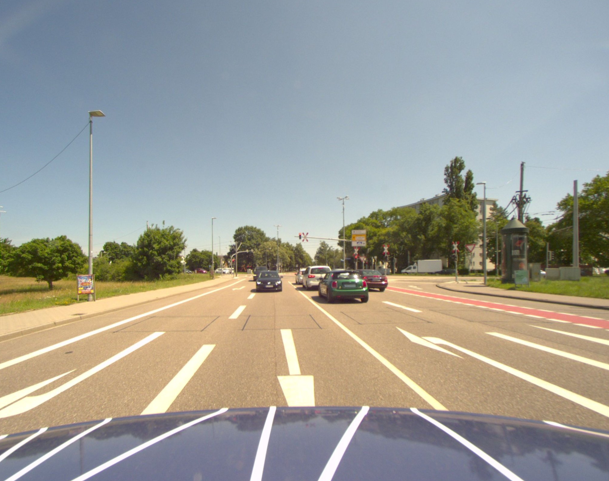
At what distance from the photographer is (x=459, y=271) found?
179 ft

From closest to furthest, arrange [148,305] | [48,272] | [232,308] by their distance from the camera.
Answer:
[232,308] < [148,305] < [48,272]

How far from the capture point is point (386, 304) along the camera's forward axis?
12302mm

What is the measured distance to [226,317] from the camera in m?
9.05

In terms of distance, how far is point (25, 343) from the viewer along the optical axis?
5497 millimetres

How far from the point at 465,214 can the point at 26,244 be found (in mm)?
73710

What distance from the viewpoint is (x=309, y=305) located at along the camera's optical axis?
12.1m

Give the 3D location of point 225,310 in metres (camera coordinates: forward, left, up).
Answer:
(10.61, 3.27, -2.84)

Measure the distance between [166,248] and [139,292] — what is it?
33.6 meters

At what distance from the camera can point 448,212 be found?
211 ft

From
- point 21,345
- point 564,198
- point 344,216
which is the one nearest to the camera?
point 21,345

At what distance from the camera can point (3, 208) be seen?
17825mm

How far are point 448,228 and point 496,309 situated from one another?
56613 millimetres

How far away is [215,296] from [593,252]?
8050cm

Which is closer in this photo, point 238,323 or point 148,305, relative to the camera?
point 238,323

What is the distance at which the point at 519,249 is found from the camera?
74.1 ft

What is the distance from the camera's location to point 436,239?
221ft

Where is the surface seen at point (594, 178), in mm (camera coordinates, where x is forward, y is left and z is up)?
(56147, -50317, 10314)

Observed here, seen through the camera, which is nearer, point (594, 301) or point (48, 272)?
point (594, 301)

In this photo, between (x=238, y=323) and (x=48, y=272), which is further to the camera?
(x=48, y=272)

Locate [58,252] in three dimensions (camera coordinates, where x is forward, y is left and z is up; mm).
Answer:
(30293, 30227, -1334)

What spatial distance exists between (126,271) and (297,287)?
4199 cm

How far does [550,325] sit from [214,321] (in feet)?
32.1
